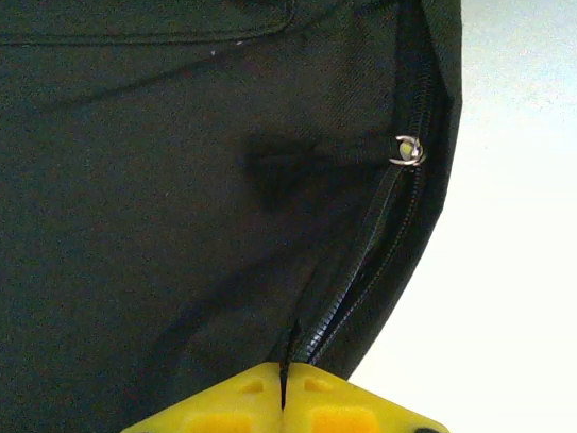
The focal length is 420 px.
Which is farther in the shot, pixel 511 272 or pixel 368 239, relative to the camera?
pixel 511 272

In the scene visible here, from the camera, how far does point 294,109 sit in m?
0.183

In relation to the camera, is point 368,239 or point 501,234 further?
point 501,234

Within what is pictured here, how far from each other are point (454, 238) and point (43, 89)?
193 millimetres

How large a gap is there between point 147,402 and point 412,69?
18.5 cm

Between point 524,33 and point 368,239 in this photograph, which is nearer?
point 368,239

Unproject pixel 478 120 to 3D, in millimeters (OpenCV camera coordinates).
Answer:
(86, -43, 193)

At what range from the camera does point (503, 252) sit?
0.640 feet

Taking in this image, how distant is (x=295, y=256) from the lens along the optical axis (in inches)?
6.89

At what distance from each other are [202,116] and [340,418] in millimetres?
145

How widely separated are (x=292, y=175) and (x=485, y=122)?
0.092 metres

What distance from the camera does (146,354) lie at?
0.596 feet

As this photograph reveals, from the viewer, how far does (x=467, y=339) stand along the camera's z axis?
0.194 m

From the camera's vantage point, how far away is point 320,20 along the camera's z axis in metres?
0.185

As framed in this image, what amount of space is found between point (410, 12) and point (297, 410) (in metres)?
0.177

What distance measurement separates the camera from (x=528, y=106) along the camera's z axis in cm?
19.5

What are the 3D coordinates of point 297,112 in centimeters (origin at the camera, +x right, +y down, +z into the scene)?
(0.4, -4.5, 18.3)

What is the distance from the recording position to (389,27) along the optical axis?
0.189 m

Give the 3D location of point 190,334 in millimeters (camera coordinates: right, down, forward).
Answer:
(-42, 51, 178)

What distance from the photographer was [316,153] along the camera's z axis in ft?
0.594

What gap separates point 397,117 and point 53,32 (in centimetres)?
15.1
